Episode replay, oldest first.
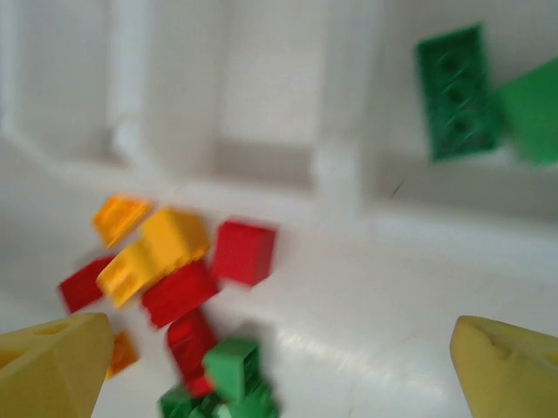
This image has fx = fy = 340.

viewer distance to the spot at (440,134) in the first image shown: 17.7 cm
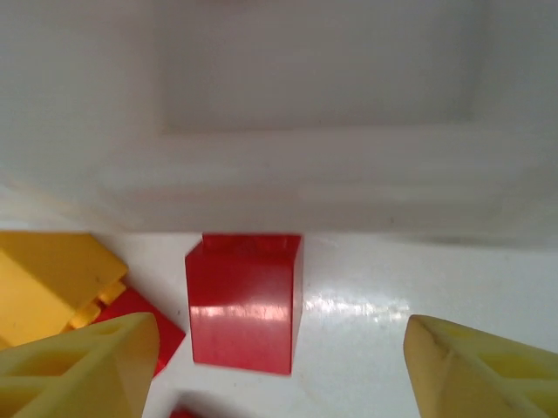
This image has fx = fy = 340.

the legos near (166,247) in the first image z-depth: 25.2 cm
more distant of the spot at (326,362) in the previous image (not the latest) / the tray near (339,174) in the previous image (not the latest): the spot at (326,362) in the previous image (not the latest)
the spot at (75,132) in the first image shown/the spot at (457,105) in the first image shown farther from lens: the spot at (75,132) in the first image shown
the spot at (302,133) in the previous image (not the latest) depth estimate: 23.3 cm
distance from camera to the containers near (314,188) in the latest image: 7.3 cm
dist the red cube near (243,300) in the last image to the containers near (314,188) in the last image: 4.4 cm
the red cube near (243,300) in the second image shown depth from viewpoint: 9.9 cm
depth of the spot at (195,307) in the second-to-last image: 27.3 cm
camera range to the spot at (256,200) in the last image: 7.8 cm
